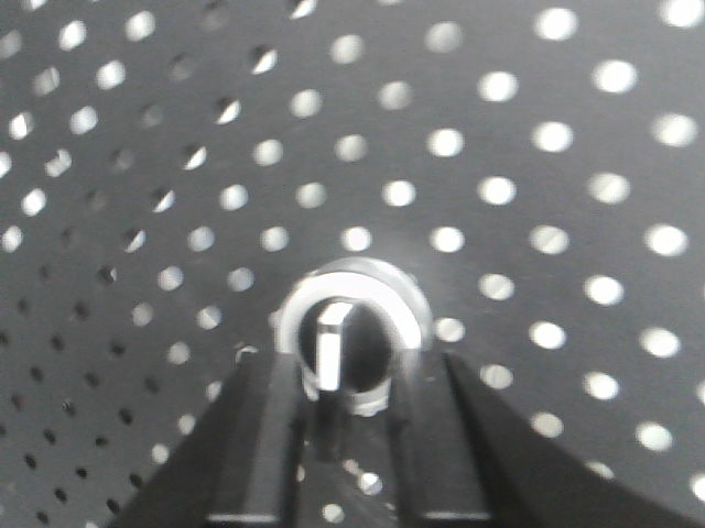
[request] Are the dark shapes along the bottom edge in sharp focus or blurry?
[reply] Blurry
[request] Which is nearest the camera out of pixel <88, 286> and pixel <556, 144>?
[reply] pixel <556, 144>
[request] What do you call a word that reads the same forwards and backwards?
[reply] A palindrome
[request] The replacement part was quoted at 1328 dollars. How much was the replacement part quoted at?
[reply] The replacement part was quoted at 1328 dollars.
[request] distance from camera to the point @ <349, 321>? Measure in centimetres.
[reply] 13.1
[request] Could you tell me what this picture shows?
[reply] It shows a pale, round, ring-like object against a dark panel covered in rows of small holes, with blurry dark shapes at the bottom edge.
[request] quick check: pixel <334, 83> or pixel <225, 358> closer to cam?
[reply] pixel <334, 83>
